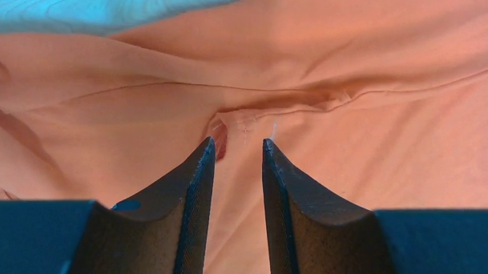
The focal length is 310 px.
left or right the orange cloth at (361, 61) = right
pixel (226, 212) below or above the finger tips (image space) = below
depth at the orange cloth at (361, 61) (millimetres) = 198
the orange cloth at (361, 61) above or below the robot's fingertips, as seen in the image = above
